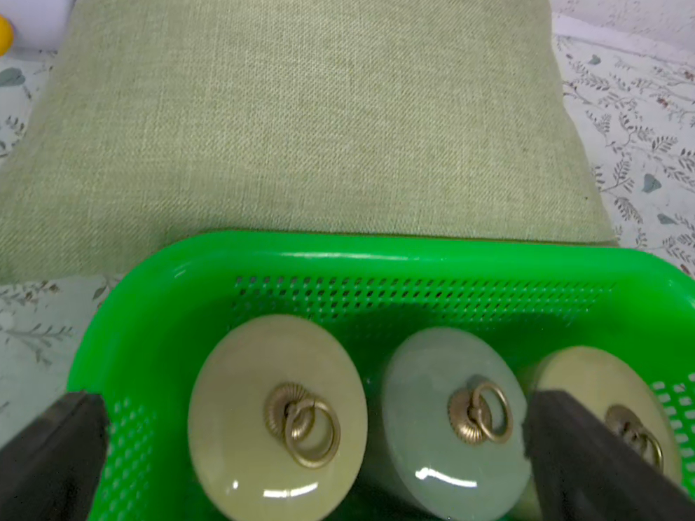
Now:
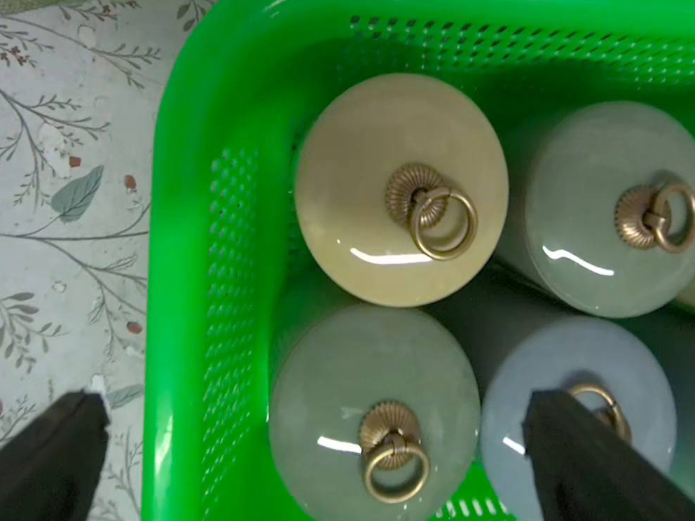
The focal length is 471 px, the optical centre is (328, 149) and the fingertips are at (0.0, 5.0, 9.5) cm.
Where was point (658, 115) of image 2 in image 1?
[464, 334]
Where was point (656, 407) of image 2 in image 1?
out of view
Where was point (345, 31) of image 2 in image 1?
[231, 289]
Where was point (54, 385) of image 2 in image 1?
out of view
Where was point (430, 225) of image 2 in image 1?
[302, 438]
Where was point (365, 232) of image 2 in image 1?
[251, 458]
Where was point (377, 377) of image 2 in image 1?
out of view
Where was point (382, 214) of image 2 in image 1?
[262, 433]
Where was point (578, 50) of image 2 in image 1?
[396, 295]
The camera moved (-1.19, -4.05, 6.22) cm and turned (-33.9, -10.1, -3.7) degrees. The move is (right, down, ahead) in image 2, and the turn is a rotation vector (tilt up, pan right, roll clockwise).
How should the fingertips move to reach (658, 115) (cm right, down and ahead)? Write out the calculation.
Match in image 1: (464, 334)
Lens distortion: small
Without the rotation = (464, 334) rotated by (33.9, 10.1, 3.7) degrees = (548, 58)
Parallax in x = 548 − 658 = -110 px
Pixels from centre = 548 − 328 = 220 px
Depth = (focal length × move right − pixels from centre × move ahead) ÷ parallax = (471 × (-1.19) − 220 × 6.22) ÷ (-110) = (-560.49 − 1368.4) ÷ (-110) = -1928.89 ÷ (-110) = 17.5 cm
Right of the camera ≈ 12.4 cm
Down from the camera ≈ -1.2 cm
Offset = (right, down, depth) − fingertips = (12.4, -1.2, 17.5) − (0.0, 5.0, 9.5) = (12.4, -6.2, 8.0) cm
Would closing now pinch that exact spot? no
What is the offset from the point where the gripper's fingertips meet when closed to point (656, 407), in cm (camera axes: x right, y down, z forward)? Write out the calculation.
Match in image 1: out of view, so can't triangulate
Depth ≈ 17.8 cm
Right of the camera ≈ 12.5 cm
Down from the camera ≈ 9.2 cm
Offset = (right, down, depth) − fingertips = (12.5, 9.2, 17.8) − (0.0, 5.0, 9.5) = (12.5, 4.2, 8.3) cm
Would closing now pinch that exact spot? no
